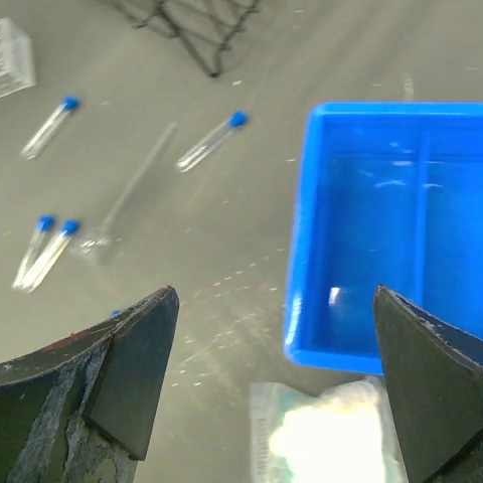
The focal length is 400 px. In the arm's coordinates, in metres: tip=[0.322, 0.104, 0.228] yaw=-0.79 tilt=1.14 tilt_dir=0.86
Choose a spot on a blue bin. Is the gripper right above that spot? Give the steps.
Blue bin: at (442, 203)
Spot straight below the gripper: (314, 326)
Error right in the picture ≈ 0.115 m
Error up in the picture ≈ 0.110 m
Picture right, in the arm's axes = (cos(yaw), sin(yaw)) = (cos(-0.79), sin(-0.79)) = (0.704, -0.710)
Picture up, in the arm's axes = (-sin(yaw), cos(yaw)) = (0.710, 0.704)
Move = error right · picture right + error up · picture up = 0.115 · (0.704, -0.710) + 0.110 · (0.710, 0.704) = (0.159, -0.004) m
Target = tip + move = (0.322, 0.104) + (0.159, -0.004) = (0.481, 0.100) m
Distance to move = √(0.159² + (-0.004)²) = 0.159 m
Lined up (within 0.02 m)? 0.159 ≥ 0.02, so no
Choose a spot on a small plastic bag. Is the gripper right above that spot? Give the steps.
Small plastic bag: at (335, 437)
Spot straight below the gripper: (314, 326)
Error right in the picture ≈ 0.015 m
Error up in the picture ≈ -0.085 m
Picture right, in the arm's axes = (cos(yaw), sin(yaw)) = (cos(-0.79), sin(-0.79)) = (0.704, -0.710)
Picture up, in the arm's axes = (-sin(yaw), cos(yaw)) = (0.710, 0.704)
Move = error right · picture right + error up · picture up = 0.015 · (0.704, -0.710) + (-0.085) · (0.710, 0.704) = (-0.050, -0.070) m
Target = tip + move = (0.322, 0.104) + (-0.050, -0.070) = (0.272, 0.034) m
Distance to move = √((-0.050)² + (-0.070)²) = 0.086 m
Lined up (within 0.02 m)? 0.086 ≥ 0.02, so no
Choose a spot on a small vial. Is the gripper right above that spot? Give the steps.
Small vial: at (50, 126)
Spot straight below the gripper: (314, 326)
Error right in the picture ≈ -0.313 m
Error up in the picture ≈ 0.235 m
Picture right, in the arm's axes = (cos(yaw), sin(yaw)) = (cos(-0.79), sin(-0.79)) = (0.704, -0.710)
Picture up, in the arm's axes = (-sin(yaw), cos(yaw)) = (0.710, 0.704)
Move = error right · picture right + error up · picture up = -0.313 · (0.704, -0.710) + 0.235 · (0.710, 0.704) = (-0.054, 0.388) m
Target = tip + move = (0.322, 0.104) + (-0.054, 0.388) = (0.268, 0.492) m
Distance to move = √((-0.054)² + 0.388²) = 0.392 m
Lined up (within 0.02 m)? 0.392 ≥ 0.02, so no
